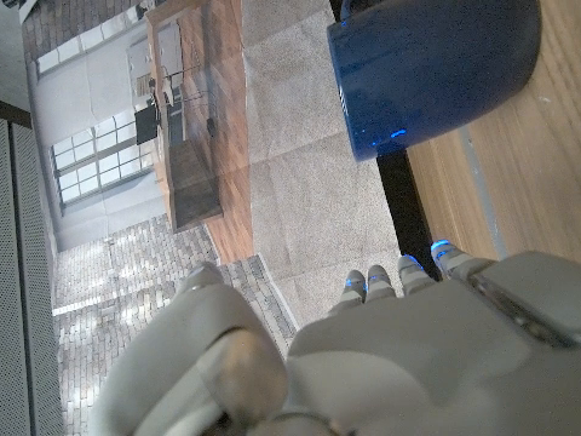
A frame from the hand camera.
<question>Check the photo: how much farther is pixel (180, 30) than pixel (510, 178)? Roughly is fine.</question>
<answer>45 cm.</answer>
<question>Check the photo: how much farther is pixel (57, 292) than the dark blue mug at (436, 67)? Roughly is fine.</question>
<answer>50 cm.</answer>
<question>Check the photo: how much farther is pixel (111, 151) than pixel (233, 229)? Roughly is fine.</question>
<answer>12 cm.</answer>
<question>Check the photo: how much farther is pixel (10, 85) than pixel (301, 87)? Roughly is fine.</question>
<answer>71 cm.</answer>
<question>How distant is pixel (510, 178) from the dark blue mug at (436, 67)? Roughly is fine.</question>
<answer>11 cm.</answer>
